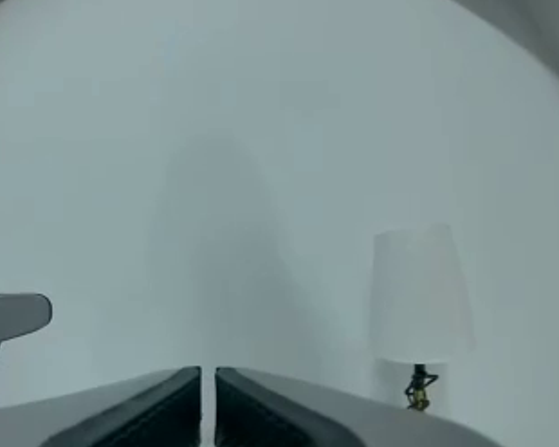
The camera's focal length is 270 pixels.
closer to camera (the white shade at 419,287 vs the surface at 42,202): the white shade at 419,287
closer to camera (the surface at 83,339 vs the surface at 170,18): the surface at 83,339
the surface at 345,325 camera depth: 50.3 cm
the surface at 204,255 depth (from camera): 51.8 cm
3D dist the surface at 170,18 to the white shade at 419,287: 86.3 cm
